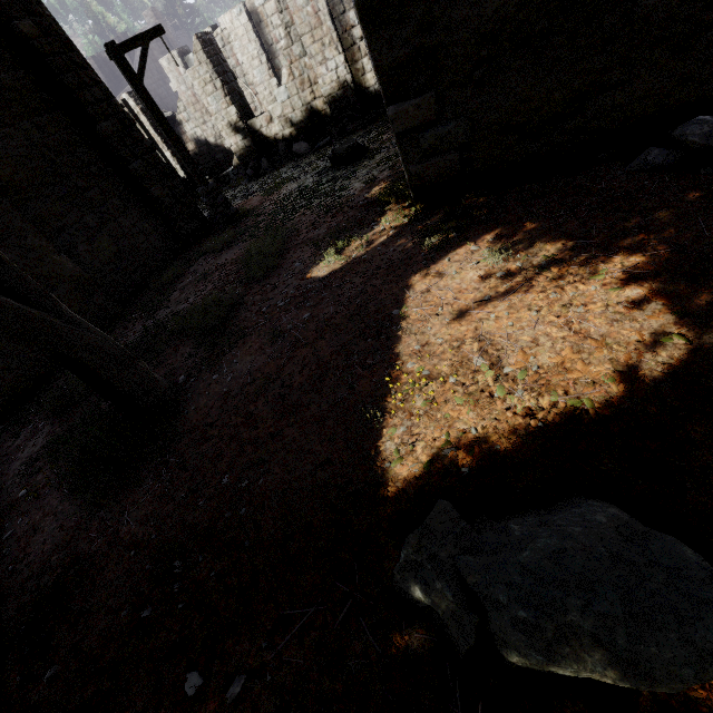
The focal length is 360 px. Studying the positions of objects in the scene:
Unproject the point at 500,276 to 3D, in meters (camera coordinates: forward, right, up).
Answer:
(3.89, 1.57, 0.87)

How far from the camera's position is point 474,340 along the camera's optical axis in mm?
3373

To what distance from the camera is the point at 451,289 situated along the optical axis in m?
4.11

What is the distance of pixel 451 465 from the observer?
2.57 meters

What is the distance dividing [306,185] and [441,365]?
9.38 meters

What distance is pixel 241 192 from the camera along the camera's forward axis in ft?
49.4

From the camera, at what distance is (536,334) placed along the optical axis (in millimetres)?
3117

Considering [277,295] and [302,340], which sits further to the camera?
[277,295]

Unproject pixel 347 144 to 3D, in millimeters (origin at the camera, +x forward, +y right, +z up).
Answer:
(10633, -282, 6330)

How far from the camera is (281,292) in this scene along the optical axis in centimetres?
589

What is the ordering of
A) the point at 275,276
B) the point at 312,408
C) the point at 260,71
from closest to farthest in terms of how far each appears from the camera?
the point at 312,408 → the point at 275,276 → the point at 260,71

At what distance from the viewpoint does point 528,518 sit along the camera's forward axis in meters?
2.03

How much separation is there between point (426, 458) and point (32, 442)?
6473 mm

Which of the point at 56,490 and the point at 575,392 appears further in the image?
the point at 56,490

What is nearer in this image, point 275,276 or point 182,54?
point 275,276

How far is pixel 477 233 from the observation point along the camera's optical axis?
478 centimetres

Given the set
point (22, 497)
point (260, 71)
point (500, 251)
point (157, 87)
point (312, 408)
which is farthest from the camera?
point (157, 87)

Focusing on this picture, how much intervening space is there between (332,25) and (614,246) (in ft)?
49.0

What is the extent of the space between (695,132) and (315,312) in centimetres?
492

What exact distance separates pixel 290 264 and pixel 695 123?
5.88 metres

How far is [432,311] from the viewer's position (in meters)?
3.93

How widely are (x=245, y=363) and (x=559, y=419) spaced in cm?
371

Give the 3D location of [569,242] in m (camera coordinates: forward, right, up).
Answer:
(3.85, 2.31, 1.23)
